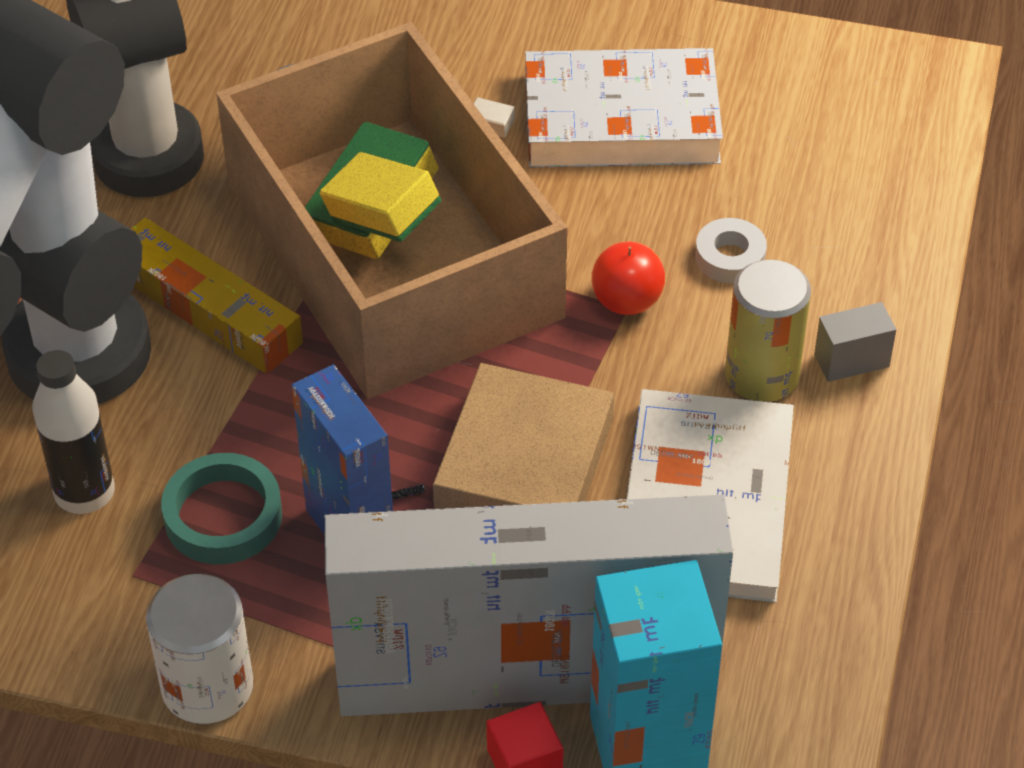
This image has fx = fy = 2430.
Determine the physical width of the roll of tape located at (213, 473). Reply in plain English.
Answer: The real width of the roll of tape located at (213, 473) is roughly 0.10 m.
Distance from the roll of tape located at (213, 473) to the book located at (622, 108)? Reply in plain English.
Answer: The estimated distance from the roll of tape located at (213, 473) to the book located at (622, 108) is 0.56 m.
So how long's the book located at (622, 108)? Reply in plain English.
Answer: Measured end to end, the book located at (622, 108) is approximately 0.18 m.
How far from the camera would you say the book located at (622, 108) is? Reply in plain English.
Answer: The distance from the camera to the book located at (622, 108) comes out to 2.33 m.
